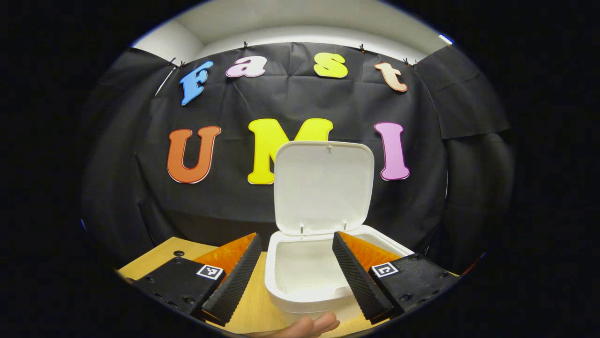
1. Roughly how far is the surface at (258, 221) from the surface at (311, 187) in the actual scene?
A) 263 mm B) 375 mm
B)
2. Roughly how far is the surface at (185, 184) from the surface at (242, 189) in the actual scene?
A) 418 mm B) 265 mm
B)
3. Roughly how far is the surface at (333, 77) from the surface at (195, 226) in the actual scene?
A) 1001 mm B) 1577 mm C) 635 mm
A)
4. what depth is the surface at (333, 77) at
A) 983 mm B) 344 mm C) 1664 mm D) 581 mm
D)
